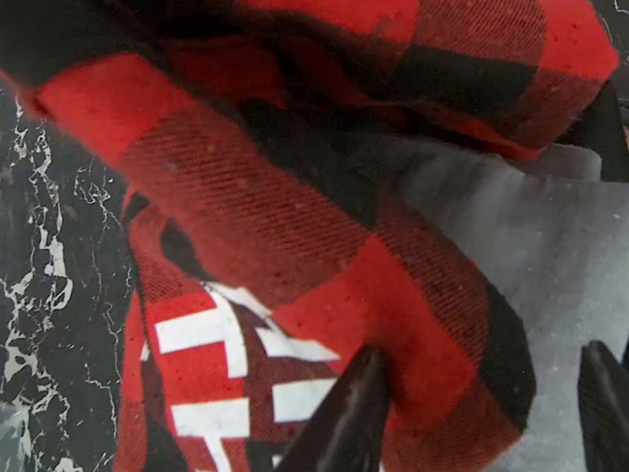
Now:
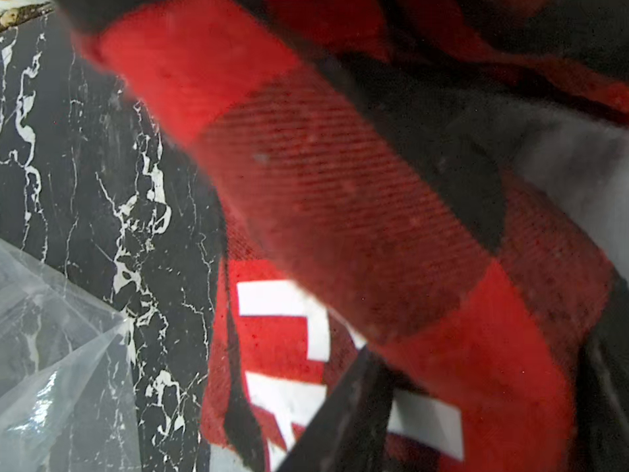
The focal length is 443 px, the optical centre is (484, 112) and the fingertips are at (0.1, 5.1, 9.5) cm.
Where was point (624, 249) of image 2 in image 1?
[486, 250]
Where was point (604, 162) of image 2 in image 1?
[469, 183]
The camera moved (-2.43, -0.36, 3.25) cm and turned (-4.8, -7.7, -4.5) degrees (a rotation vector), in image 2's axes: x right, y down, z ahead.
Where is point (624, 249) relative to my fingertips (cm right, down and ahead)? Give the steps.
Match in image 1: (486, 250)
Lens distortion: small
Without the rotation = (486, 250) rotated by (4.8, 7.7, 4.5) degrees = (536, 213)
Disparity in x = 536 − 624 = -88 px
Pixels from centre = 536 − 484 = 52 px
Depth = (focal length × move right − pixels from centre × move ahead) ÷ disparity = (443 × (-2.43) − 52 × 3.25) ÷ (-88) = (-1076.49 − 169) ÷ (-88) = -1245.49 ÷ (-88) = 14.2 cm
Right of the camera ≈ 4.5 cm
Down from the camera ≈ 4.1 cm
Offset = (right, down, depth) − fingertips = (4.5, 4.1, 14.2) − (0.1, 5.1, 9.5) = (4.4, -1.0, 4.7) cm
Between the fingers? no
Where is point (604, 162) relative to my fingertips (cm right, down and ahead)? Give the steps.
Match in image 1: (469, 183)
Lens distortion: small
Without the rotation = (469, 183) rotated by (4.8, 7.7, 4.5) degrees = (524, 146)
Disparity in x = 524 − 604 = -80 px
Pixels from centre = 524 − 484 = 40 px
Depth = (focal length × move right − pixels from centre × move ahead) ÷ disparity = (443 × (-2.43) − 40 × 3.25) ÷ (-80) = (-1076.49 − 130) ÷ (-80) = -1206.49 ÷ (-80) = 15.1 cm
Right of the camera = (x − centre x) × depth ÷ focal length = (604 − 484) × 15.1 ÷ 443 = 4.1 cm
Down from the camera = (y − centre y) × depth ÷ focal length = (162 − 112) × 15.1 ÷ 443 = 1.7 cm
Offset = (right, down, depth) − fingertips = (4.1, 1.7, 15.1) − (0.1, 5.1, 9.5) = (4.0, -3.4, 5.6) cm
Between the fingers? no
